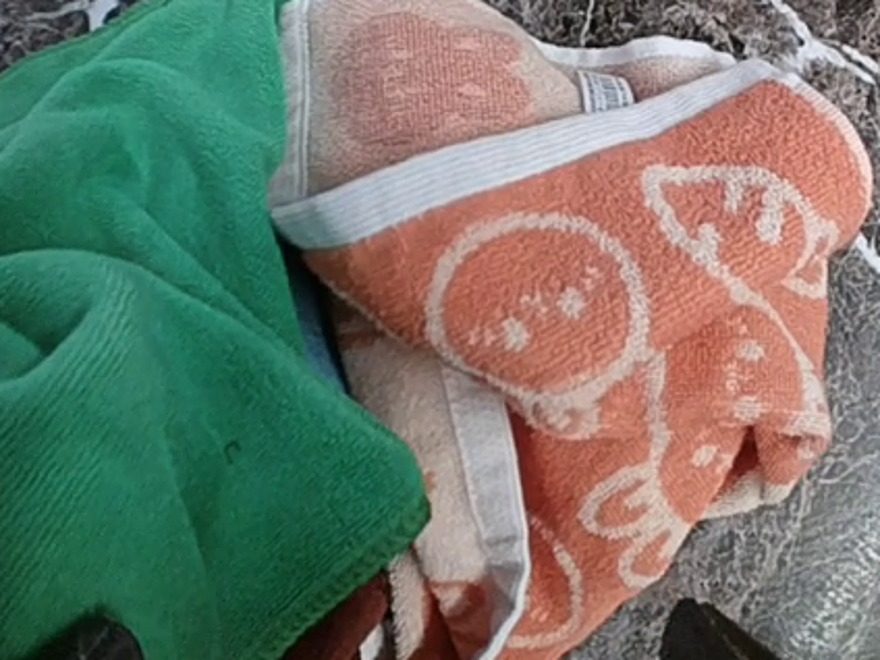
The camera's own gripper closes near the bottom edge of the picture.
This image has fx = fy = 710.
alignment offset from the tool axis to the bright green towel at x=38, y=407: 2in to the left, then 1in up
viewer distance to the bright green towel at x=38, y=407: 4in
